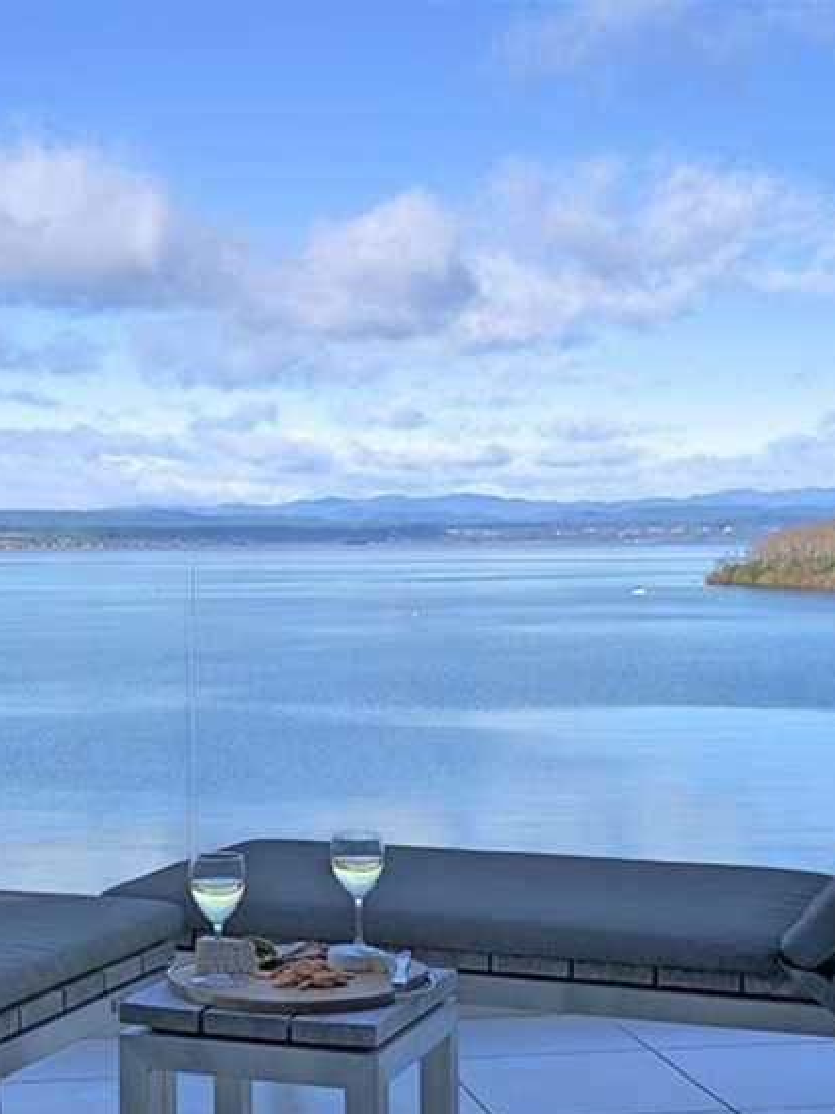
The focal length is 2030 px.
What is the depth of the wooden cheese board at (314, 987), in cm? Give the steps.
Edges: (167, 982), (429, 982)
Physical span ≈ 38.4 cm
Span in the image = 429 - 167 = 262 px
Depth = focal length * physical span / span in the image = 2030 * 38.4 / 262 = 297.5 cm
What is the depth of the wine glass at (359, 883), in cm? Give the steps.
Edges: (357, 832), (357, 947)
Physical span ≈ 17.8 cm
Span in the image = 947 - 832 = 115 px
Depth = focal length * physical span / span in the image = 2030 * 17.8 / 115 = 314.2 cm
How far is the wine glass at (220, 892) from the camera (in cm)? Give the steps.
Edges: (217, 850), (217, 935)
Physical span ≈ 12.8 cm
Span in the image = 935 - 850 = 85 px
Depth = focal length * physical span / span in the image = 2030 * 12.8 / 85 = 305.7 cm
